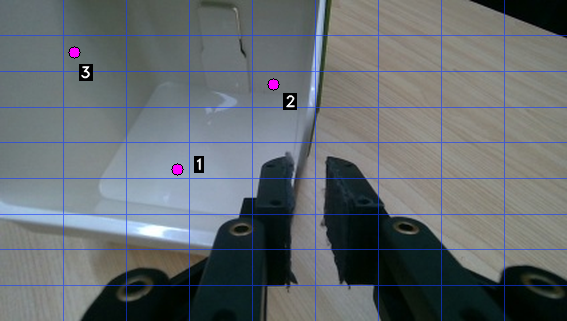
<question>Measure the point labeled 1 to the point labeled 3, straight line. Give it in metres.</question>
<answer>roughly 0.095 metres</answer>
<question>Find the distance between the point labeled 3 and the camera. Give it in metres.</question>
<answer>roughly 0.178 metres</answer>
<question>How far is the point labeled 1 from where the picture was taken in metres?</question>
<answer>roughly 0.207 metres</answer>
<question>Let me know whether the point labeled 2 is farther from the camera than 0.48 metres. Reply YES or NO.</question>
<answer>NO</answer>
